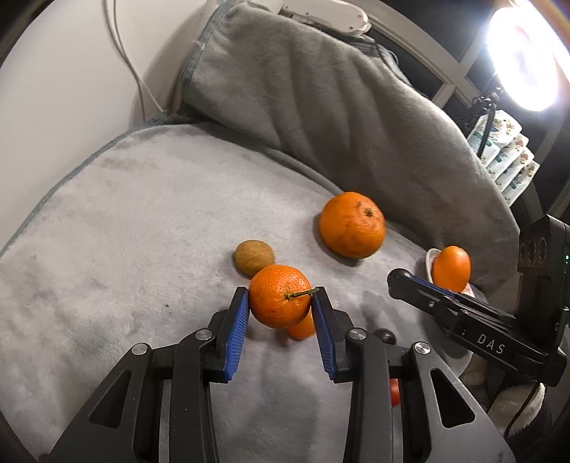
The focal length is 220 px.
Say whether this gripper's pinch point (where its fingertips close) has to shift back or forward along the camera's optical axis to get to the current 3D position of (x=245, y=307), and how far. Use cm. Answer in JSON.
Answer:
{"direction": "back", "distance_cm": 2.1}

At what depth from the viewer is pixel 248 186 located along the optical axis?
227 millimetres

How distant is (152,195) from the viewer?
0.538ft

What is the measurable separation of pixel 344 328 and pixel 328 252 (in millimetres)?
137

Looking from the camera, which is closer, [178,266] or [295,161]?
[178,266]

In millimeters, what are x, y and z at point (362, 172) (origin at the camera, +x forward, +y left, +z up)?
(281, -113, 90)

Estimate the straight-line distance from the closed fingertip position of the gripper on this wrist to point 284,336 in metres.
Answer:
0.04

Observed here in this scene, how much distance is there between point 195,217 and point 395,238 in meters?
0.28

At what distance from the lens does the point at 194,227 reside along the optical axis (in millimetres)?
166

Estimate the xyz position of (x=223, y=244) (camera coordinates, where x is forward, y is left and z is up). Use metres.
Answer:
(0.168, 0.045, -0.006)

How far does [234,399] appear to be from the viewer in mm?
98

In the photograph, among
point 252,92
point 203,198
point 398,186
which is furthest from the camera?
point 398,186

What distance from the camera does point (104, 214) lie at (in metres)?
0.13

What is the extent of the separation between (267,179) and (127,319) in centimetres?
20.6

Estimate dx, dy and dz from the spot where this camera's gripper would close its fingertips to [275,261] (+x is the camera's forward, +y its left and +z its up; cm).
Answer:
(3.6, 0.4, 1.6)

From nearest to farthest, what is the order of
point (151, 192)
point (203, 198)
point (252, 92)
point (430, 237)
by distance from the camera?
point (151, 192) < point (203, 198) < point (252, 92) < point (430, 237)

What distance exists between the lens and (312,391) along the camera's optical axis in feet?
0.39

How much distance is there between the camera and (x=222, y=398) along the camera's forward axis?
0.10 metres

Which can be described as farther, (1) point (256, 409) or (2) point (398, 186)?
(2) point (398, 186)

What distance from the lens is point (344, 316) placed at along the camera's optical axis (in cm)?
9.3

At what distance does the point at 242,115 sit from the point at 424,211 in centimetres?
30.0

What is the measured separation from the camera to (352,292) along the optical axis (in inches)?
7.75

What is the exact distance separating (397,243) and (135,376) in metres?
0.34

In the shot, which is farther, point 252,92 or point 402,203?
point 402,203

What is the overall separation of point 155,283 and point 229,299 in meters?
0.05

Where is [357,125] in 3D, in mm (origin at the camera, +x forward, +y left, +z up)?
(236, -95, 139)

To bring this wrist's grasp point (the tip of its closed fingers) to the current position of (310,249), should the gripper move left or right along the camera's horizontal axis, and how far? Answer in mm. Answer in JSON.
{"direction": "right", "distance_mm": 29}
